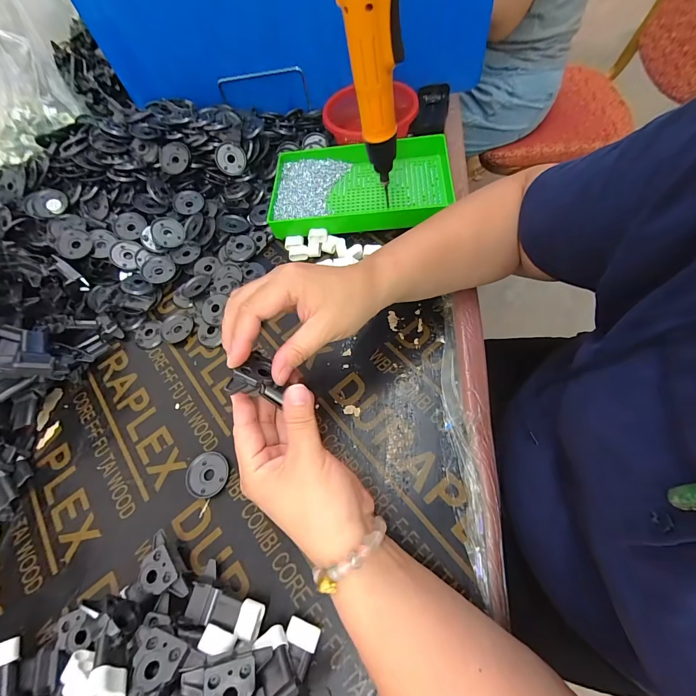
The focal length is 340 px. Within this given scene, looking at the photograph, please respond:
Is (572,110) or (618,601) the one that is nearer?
(618,601)

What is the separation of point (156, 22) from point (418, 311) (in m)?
0.58

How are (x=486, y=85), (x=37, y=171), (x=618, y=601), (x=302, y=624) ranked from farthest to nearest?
(x=486, y=85) > (x=37, y=171) > (x=302, y=624) > (x=618, y=601)

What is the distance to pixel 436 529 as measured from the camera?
0.30 metres

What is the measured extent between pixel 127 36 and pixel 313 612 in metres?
0.81

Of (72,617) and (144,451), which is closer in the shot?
(72,617)

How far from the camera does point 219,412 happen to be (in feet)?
1.26

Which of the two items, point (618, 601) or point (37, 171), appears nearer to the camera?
point (618, 601)

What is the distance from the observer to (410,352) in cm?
38.9

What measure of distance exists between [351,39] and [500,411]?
406 mm

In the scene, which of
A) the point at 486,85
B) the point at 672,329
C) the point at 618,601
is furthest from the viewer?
the point at 486,85

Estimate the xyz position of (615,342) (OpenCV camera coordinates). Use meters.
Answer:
(0.183, -0.004, 0.236)

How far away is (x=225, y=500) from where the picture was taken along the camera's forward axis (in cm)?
33.9

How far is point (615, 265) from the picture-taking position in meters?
0.24

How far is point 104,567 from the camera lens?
1.065ft

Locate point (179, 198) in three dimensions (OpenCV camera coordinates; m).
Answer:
(-0.247, -0.219, 0.504)

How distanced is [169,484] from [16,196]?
49.2cm

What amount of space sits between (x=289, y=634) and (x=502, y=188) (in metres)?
0.45

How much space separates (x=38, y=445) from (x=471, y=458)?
0.47 m

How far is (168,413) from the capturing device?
392mm

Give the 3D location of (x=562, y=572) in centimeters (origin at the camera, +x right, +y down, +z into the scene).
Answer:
(18.7, 19.5, 30.0)

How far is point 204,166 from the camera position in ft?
1.69

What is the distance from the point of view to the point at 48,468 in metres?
0.38
